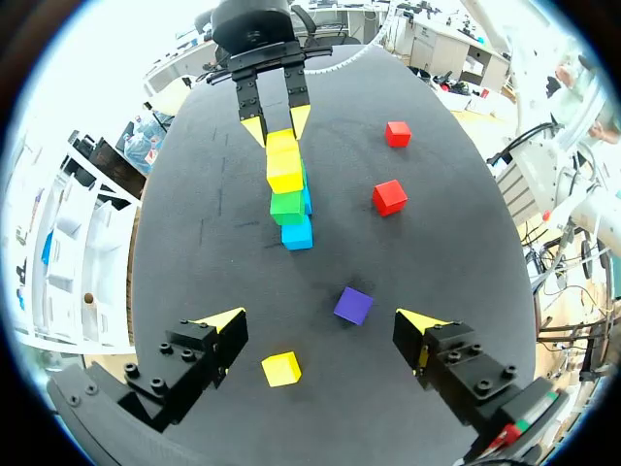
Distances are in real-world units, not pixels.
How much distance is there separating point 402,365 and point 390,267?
4.71 inches

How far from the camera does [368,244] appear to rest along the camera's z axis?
0.240m

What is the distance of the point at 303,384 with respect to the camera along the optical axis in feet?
0.625

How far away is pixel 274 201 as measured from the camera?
202 mm

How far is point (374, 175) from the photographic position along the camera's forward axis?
0.271 metres

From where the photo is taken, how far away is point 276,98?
361 mm

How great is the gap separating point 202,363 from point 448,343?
0.090 metres

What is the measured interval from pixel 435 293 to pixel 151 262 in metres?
0.428

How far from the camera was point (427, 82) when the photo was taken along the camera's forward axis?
1196 mm

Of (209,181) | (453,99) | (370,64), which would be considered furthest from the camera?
(453,99)

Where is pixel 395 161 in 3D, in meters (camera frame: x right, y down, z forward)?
(0.113, -0.113, 0.277)

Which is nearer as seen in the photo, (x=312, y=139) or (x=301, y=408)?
(x=301, y=408)

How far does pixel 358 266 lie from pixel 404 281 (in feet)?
0.189

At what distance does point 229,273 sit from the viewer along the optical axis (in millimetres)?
243

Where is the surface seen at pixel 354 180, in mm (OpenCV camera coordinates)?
(48, -79, 271)

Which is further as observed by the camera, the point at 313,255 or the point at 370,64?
the point at 370,64

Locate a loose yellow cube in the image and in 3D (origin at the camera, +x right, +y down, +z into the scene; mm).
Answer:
[281, 368], at (-38, 132, 174)

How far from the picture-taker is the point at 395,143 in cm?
27.7
